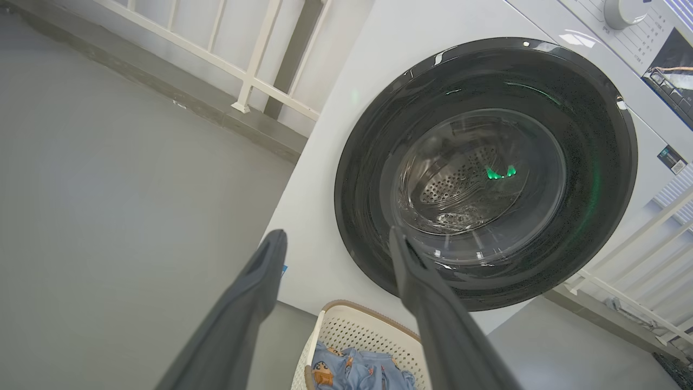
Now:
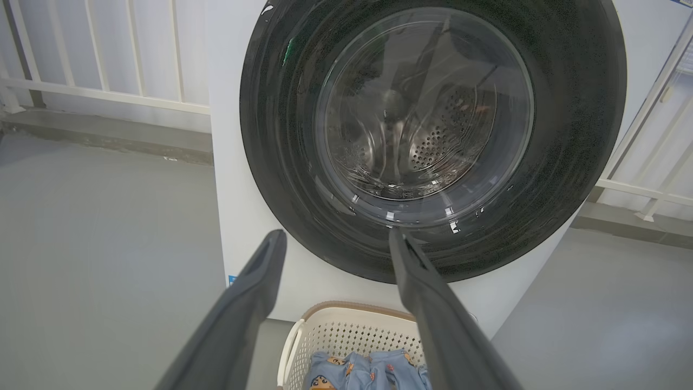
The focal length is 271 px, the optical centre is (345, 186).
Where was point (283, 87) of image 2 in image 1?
[399, 124]
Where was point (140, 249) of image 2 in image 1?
[147, 196]
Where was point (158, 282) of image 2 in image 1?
[166, 237]
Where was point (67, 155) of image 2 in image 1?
[65, 63]
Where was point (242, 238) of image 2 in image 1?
[290, 227]
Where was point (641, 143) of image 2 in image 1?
hidden
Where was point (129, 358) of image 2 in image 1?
[138, 310]
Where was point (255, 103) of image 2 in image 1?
[372, 128]
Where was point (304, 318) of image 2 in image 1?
[324, 310]
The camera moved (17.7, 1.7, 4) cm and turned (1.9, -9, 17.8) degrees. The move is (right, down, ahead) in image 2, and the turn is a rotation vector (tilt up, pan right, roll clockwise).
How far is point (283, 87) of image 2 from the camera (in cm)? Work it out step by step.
In image 1: (399, 124)
Lens distortion: small
With the camera's turn undone = (399, 124) rotated by (-1.9, 9, -17.8) degrees = (422, 110)
Shift in x = 422 - 283 = 139 px
Pixels from centre = 422 - 345 = 77 px
Depth = (focal length × move right - pixels from centre × move ahead) / shift = (271 × 17.7 - 77 × 4) / 139 = (4796.7 - 308) / 139 = 4488.7 / 139 = 32.3 cm
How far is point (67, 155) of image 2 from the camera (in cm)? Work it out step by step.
In image 1: (65, 63)
Lens distortion: too large to triangulate
Estimated depth ≈ 101.0 cm
